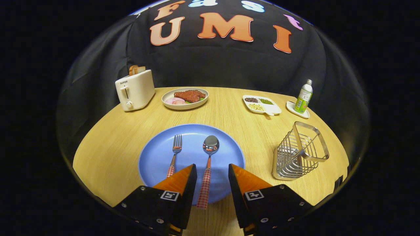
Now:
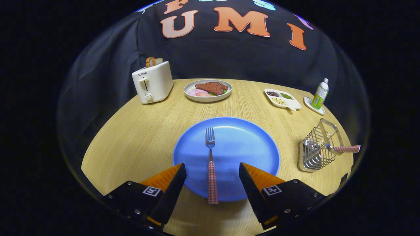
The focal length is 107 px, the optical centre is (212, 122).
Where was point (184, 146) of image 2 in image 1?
[152, 150]
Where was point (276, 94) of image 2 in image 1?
[255, 100]
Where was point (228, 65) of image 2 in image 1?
[210, 72]
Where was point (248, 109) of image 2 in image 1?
[222, 116]
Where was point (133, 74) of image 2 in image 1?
[116, 82]
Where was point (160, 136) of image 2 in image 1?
[134, 141]
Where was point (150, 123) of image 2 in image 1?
[128, 129]
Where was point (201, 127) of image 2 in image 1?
[169, 133]
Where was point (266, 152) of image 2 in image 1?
[232, 159]
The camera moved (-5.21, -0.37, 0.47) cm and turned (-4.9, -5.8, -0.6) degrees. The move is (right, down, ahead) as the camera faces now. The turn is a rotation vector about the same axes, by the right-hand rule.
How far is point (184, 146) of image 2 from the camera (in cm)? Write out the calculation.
Same point in image 1: (152, 150)
Lens distortion: too large to triangulate
Depth ≈ 20.9 cm
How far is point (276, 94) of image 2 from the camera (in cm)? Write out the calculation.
Same point in image 1: (255, 100)
Lens distortion: too large to triangulate
Depth ≈ 39.9 cm
